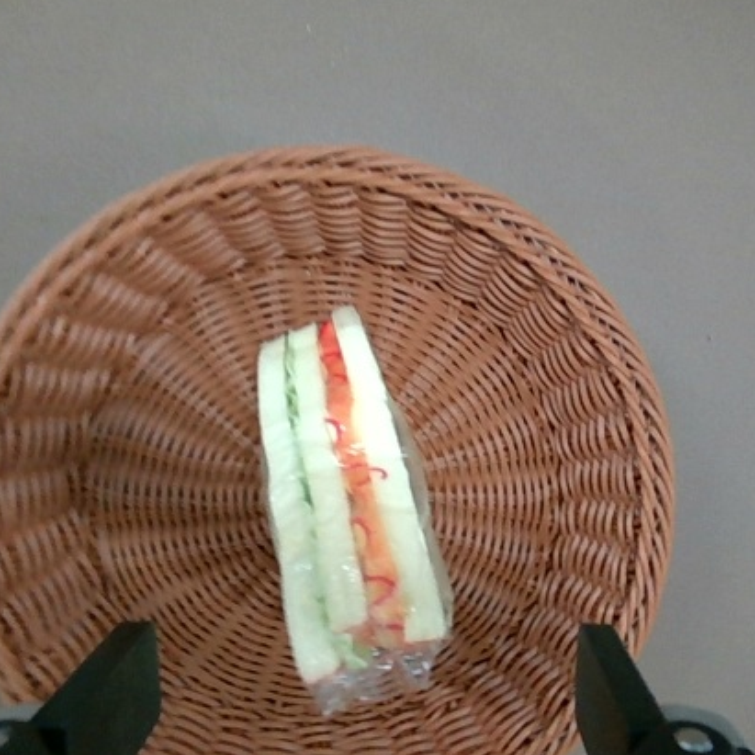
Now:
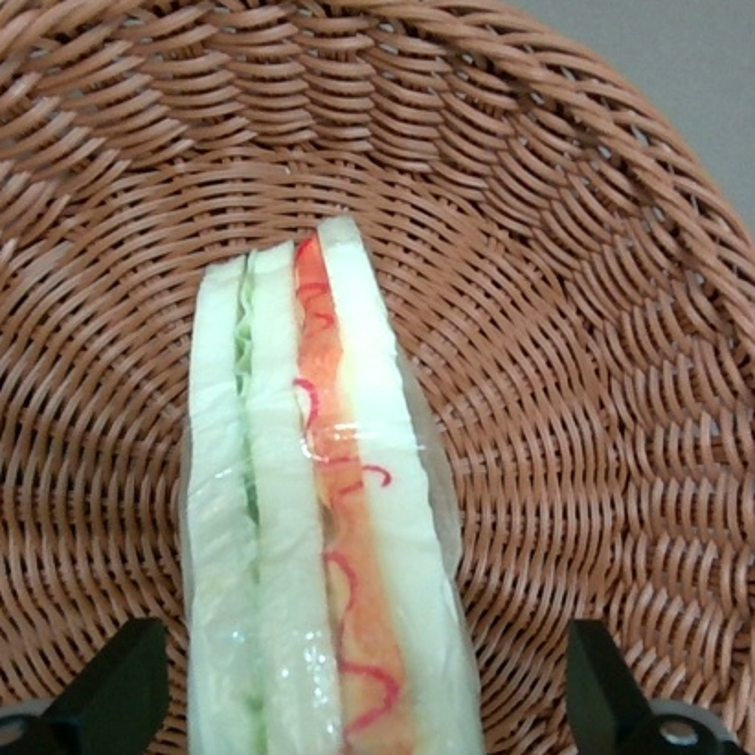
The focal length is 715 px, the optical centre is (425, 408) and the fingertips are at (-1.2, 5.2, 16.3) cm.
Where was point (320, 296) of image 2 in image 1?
[337, 361]
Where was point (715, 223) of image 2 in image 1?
[590, 295]
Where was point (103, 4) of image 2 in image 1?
[192, 198]
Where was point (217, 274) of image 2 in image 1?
[269, 350]
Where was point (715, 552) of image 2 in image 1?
[614, 508]
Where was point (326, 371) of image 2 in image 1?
[344, 412]
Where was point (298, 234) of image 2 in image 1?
[318, 316]
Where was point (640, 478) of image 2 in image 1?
[566, 462]
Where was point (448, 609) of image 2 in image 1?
[421, 542]
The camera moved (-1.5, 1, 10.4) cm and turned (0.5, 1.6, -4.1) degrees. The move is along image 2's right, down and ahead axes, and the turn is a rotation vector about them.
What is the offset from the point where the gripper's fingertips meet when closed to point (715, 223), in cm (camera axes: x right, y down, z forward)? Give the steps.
Same point in image 1: (590, 295)
Lens distortion: small
Corrected for the turn = (590, 295) rotated by (-0.5, -1.6, 4.1) degrees = (576, 313)
Disparity in x = 576 - 715 = -139 px
Pixels from centre = 576 - 425 = 151 px
Depth = (focal length * move right - pixels from centre * move ahead) / disparity = (715 * (-1.5) - 151 * 10.4) / (-139) = (-1072.5 - 1570.4) / (-139) = -2642.9 / (-139) = 19.0 cm
Right of the camera = (x - centre x) * depth / focal length = (715 - 425) * 19.0 / 715 = 7.7 cm
Down from the camera = (y - centre y) * depth / focal length = (223 - 408) * 19.0 / 715 = -4.9 cm
Offset = (right, down, depth) - fingertips = (7.7, -4.9, 19.0) - (-1.2, 5.2, 16.3) = (8.9, -10.1, 2.7) cm
If I closed now, would that point be between the fingertips? no
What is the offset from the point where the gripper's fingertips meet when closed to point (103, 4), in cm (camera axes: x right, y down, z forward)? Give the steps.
Same point in image 1: (192, 198)
Lens distortion: small
Corrected for the turn = (192, 198) rotated by (-0.5, -1.6, 4.1) degrees = (186, 186)
Disparity in y = 186 - 4 = 182 px
Pixels from centre = 186 - 408 = -222 px
Depth = (focal length * move down - pixels from centre * move ahead) / disparity = (715 * 1 - (-222) * 10.4) / 182 = (715 - (-2308.8)) / 182 = 3023.8 / 182 = 16.6 cm
Right of the camera ≈ -7.6 cm
Down from the camera ≈ -9.5 cm
Offset = (right, down, depth) - fingertips = (-7.6, -9.5, 16.6) - (-1.2, 5.2, 16.3) = (-6.4, -14.7, 0.3) cm
If I closed now, would that point be between the fingertips? no
